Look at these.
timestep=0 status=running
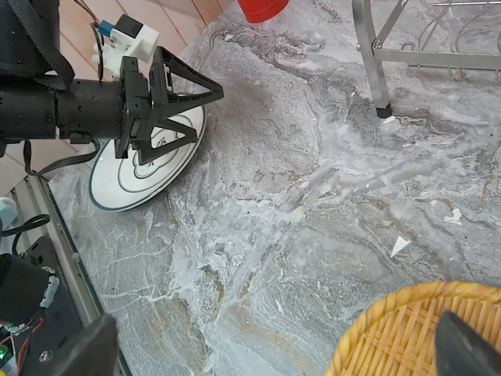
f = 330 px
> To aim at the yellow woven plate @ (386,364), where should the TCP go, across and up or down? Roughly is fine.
7 cm to the right and 13 cm down
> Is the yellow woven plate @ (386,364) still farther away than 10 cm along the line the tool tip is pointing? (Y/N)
N
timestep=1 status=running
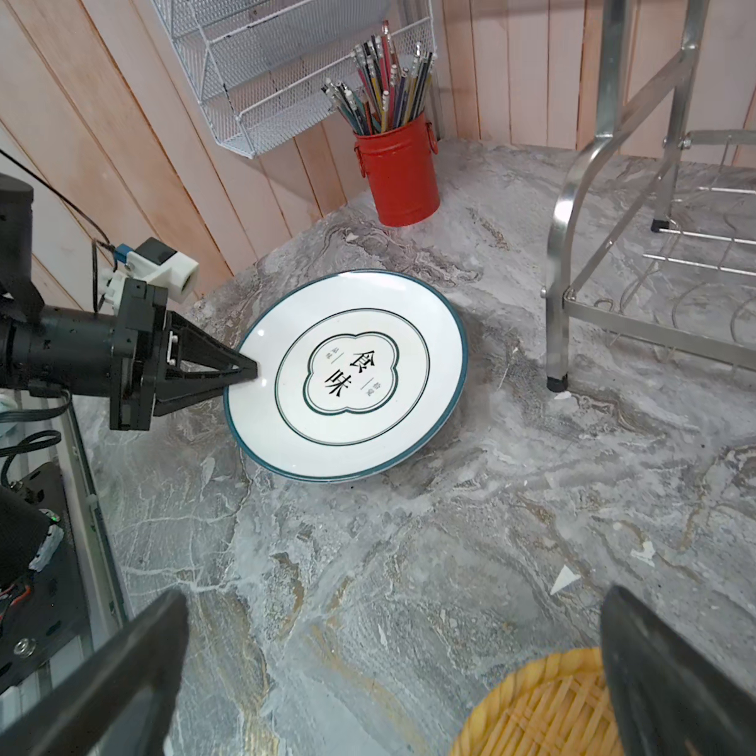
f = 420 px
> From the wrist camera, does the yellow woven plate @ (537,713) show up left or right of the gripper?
right
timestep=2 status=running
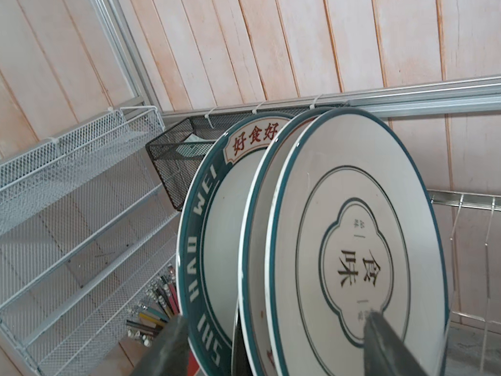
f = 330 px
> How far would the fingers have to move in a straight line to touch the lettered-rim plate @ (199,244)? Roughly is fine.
12 cm
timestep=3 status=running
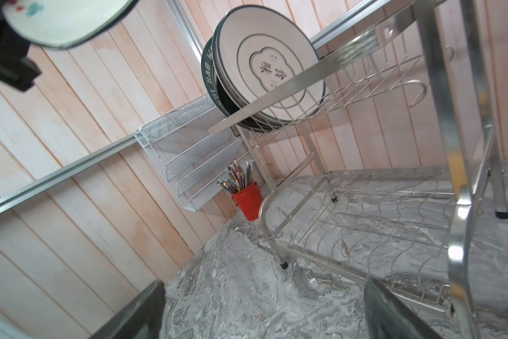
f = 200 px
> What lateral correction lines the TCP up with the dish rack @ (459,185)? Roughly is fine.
19 cm to the right
